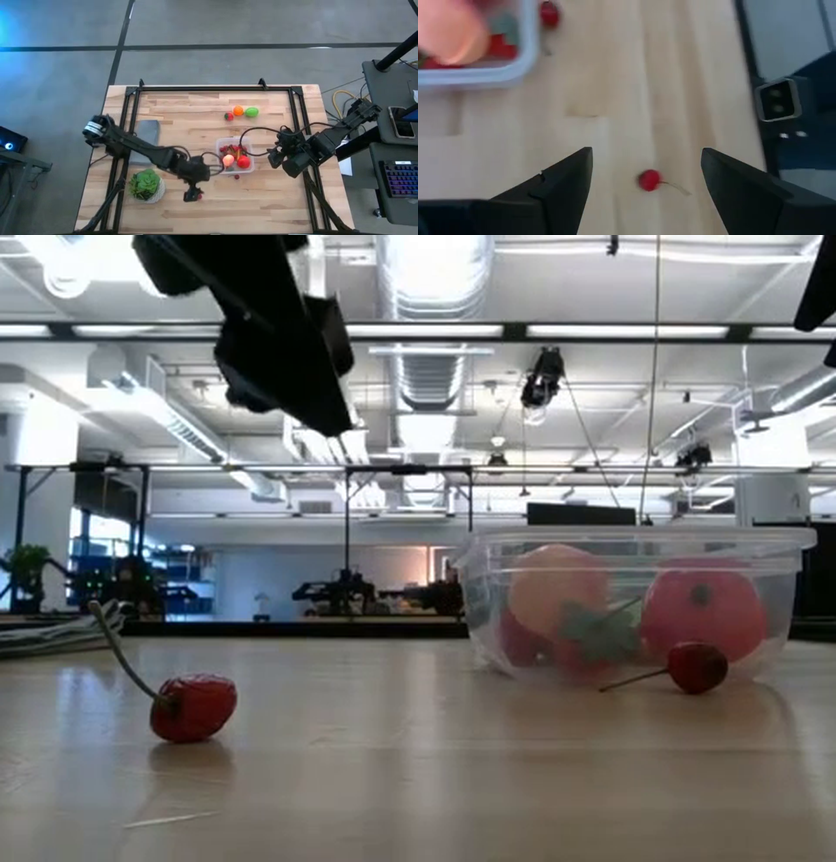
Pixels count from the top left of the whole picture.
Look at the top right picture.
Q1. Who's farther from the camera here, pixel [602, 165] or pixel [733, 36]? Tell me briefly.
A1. The more distant is pixel [733, 36].

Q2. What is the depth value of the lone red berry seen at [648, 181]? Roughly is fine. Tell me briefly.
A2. The depth is 20 cm.

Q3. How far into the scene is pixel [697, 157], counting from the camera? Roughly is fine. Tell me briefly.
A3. That's 24 cm.

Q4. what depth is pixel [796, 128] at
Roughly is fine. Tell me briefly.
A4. Its depth is about 23 cm.

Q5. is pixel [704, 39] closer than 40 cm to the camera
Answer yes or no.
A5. Yes.

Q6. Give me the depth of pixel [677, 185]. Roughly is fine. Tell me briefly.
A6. Depth: 22 cm.

